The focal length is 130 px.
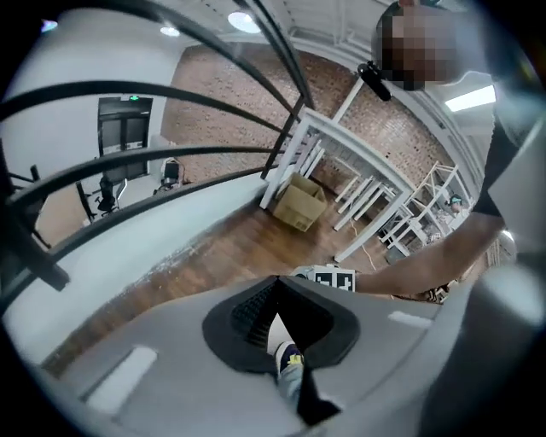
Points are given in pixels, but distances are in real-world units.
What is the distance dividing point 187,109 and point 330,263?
161.09 inches

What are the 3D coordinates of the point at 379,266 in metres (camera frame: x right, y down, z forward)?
(1.119, 0.516, 1.065)

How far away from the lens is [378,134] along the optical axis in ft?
4.677

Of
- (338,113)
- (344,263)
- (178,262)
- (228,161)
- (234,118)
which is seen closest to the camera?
(178,262)

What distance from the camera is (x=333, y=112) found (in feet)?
5.046

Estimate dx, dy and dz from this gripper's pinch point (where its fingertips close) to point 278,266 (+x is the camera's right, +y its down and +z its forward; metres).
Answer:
(0.029, 0.201, 0.528)

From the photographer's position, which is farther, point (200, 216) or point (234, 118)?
point (234, 118)

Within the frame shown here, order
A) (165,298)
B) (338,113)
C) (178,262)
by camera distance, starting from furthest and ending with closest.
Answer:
(338,113) → (178,262) → (165,298)

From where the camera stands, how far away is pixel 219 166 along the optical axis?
2.749 m

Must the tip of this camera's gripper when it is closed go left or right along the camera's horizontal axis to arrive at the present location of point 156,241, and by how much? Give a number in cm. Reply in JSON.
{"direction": "left", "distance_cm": 42.1}

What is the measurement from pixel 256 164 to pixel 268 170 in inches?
62.26

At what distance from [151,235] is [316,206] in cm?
82.2

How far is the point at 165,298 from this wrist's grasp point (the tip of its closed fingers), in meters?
0.490

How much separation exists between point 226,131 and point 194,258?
2701 mm

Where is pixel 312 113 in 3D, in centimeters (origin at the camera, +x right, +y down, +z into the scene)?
(20.0, -50.5, 51.1)

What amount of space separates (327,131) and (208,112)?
9.659 ft

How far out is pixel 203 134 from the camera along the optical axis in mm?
2475

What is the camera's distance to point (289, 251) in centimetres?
74.6

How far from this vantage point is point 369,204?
5.024ft

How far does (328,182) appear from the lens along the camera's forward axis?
2.067 m

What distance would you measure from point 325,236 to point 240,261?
72.8cm

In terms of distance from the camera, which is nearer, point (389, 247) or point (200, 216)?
point (200, 216)

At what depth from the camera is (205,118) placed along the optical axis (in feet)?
7.422

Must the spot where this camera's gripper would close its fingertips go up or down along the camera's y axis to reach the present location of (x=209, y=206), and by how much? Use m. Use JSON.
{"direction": "up", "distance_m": 0.103}

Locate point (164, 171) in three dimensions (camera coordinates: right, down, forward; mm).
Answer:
(-3151, -1358, 3050)

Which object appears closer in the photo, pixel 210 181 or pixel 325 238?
pixel 210 181

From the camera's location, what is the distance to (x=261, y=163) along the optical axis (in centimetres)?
239.4
